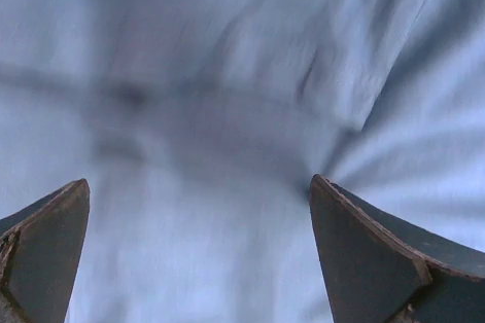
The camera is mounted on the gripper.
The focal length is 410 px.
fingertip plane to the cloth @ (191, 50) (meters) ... 0.040
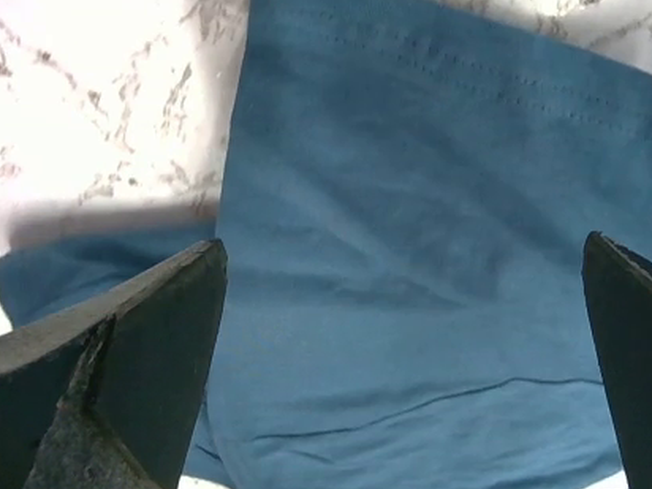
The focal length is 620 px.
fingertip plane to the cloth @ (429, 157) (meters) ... 0.041
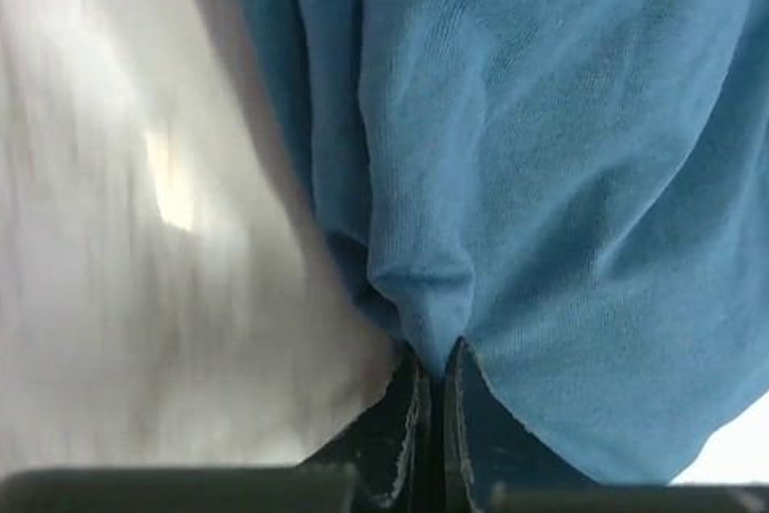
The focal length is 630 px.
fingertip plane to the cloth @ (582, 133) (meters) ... 0.050
